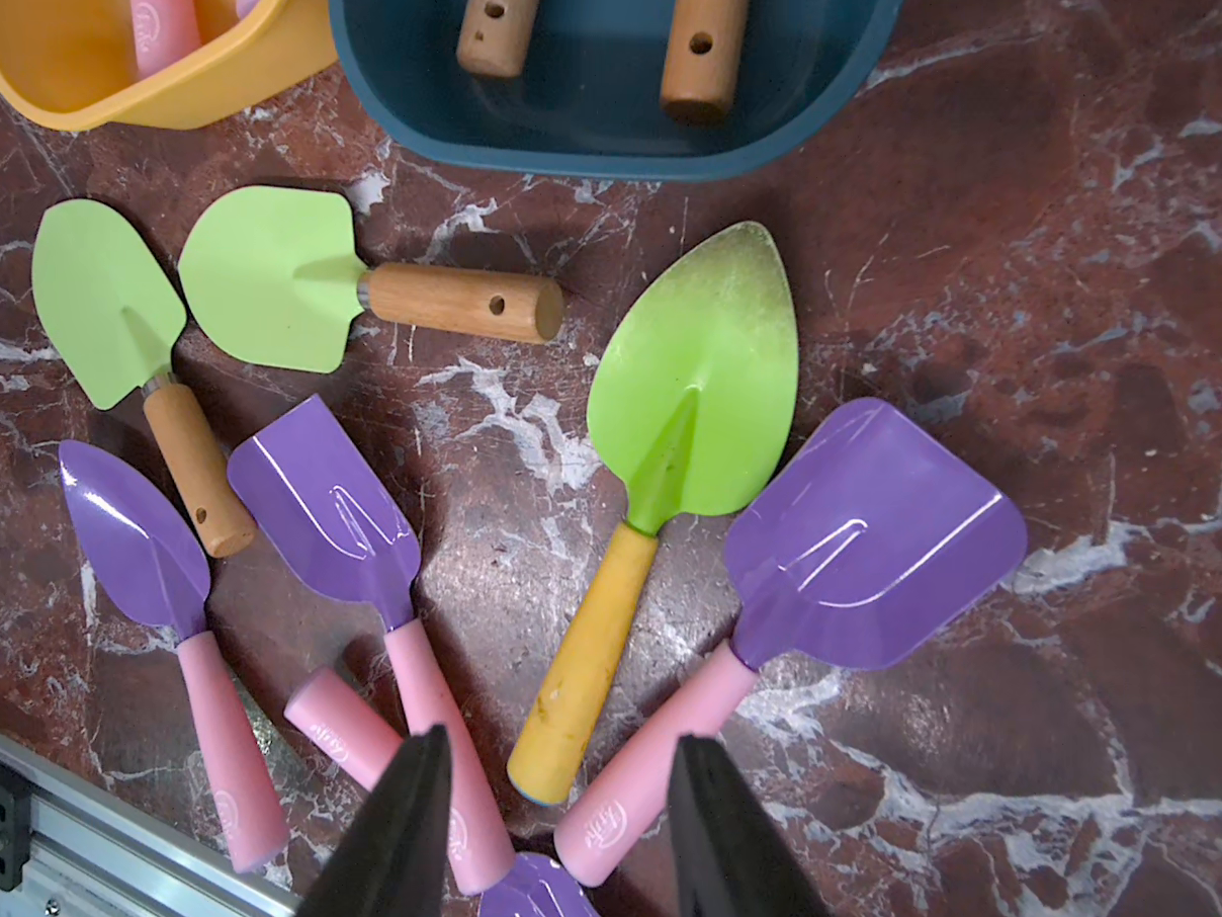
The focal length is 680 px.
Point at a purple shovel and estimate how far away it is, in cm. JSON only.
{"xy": [137, 540], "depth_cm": 35.0}
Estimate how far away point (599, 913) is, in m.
0.297
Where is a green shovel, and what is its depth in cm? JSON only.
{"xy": [690, 414], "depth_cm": 25.7}
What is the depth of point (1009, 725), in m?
0.236
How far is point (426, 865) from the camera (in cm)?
8.1
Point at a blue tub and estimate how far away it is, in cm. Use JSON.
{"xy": [575, 119], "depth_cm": 25.5}
